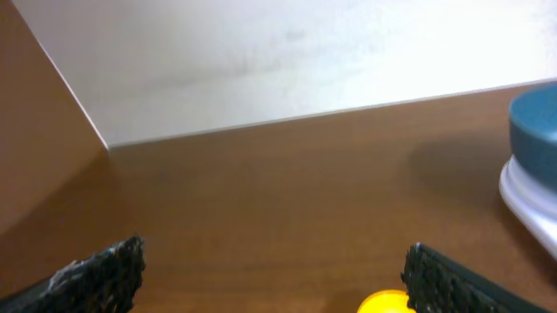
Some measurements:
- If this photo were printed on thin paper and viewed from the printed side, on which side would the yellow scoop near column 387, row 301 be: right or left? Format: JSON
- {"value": "right"}
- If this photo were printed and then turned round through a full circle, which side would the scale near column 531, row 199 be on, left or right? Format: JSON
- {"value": "right"}
